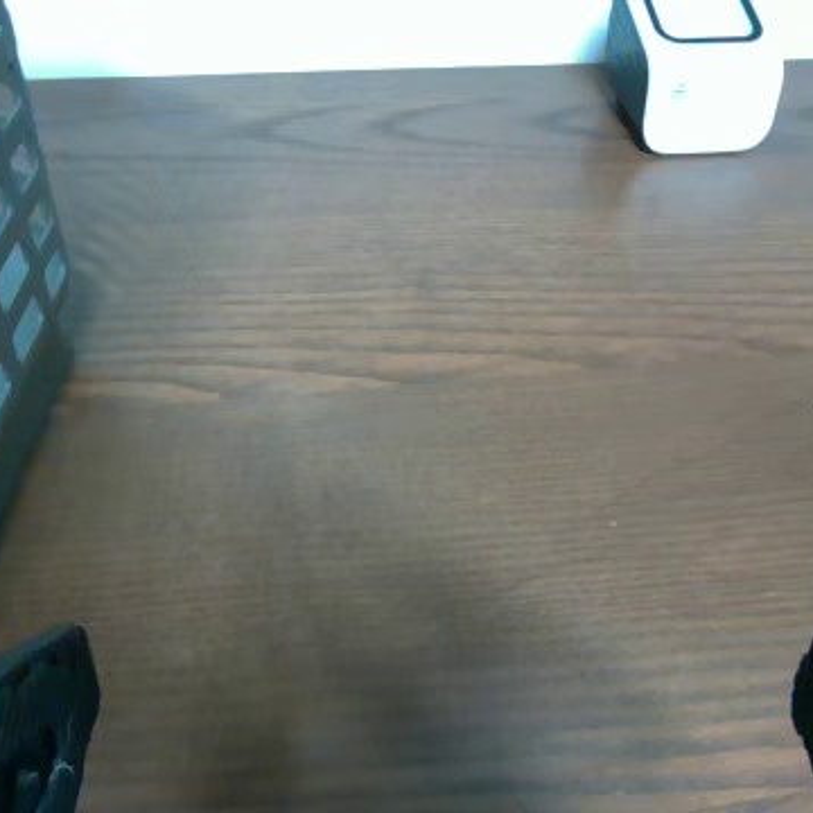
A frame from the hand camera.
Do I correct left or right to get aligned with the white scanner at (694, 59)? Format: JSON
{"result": "right"}
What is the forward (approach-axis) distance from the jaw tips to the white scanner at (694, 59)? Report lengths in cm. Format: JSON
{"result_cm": 40.5}
